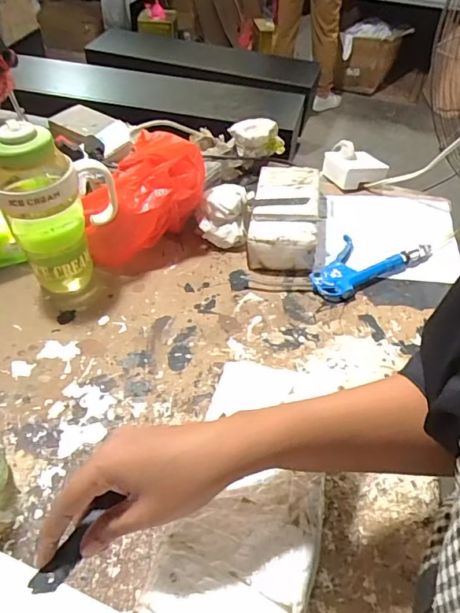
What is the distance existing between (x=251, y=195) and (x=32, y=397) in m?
0.432

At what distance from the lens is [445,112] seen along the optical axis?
2.220 meters

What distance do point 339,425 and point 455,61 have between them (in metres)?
2.389

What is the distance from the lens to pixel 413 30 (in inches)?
82.77

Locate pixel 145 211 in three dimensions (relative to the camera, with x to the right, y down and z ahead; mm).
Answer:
(-119, -134, 653)

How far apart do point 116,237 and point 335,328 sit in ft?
1.100

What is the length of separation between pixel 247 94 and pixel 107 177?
99.1cm

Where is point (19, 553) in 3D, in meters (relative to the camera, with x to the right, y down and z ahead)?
(-0.197, 0.232, 0.438)

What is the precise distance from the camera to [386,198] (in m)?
0.781

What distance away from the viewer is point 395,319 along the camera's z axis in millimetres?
601

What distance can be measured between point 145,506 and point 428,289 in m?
0.489

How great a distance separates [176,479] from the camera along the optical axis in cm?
29.5

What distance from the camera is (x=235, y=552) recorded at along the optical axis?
339mm

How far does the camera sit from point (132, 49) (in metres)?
2.129

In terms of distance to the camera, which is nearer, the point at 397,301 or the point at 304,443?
the point at 304,443

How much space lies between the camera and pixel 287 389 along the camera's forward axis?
0.433m

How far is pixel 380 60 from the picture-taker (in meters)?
2.174

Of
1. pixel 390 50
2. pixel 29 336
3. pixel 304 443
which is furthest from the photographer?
pixel 390 50

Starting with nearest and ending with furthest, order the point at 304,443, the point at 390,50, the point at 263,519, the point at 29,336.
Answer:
the point at 304,443
the point at 263,519
the point at 29,336
the point at 390,50

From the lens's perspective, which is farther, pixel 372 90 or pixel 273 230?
pixel 372 90

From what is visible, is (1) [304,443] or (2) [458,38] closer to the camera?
(1) [304,443]

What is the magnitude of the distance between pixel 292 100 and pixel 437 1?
1512mm

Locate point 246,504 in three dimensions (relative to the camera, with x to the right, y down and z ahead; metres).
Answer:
(0.013, 0.153, 0.362)
